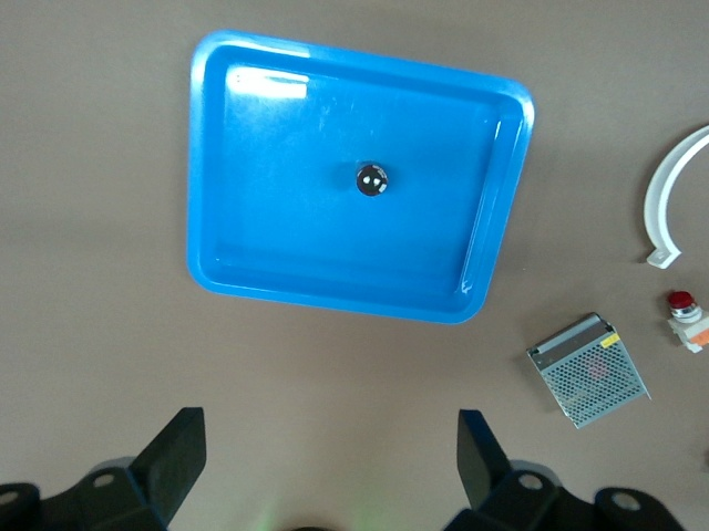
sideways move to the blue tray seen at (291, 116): 5.9 cm left
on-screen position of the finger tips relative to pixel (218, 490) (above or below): above
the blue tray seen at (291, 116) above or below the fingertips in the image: above
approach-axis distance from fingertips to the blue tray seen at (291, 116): 29.7 cm
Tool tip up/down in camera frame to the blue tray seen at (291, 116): up
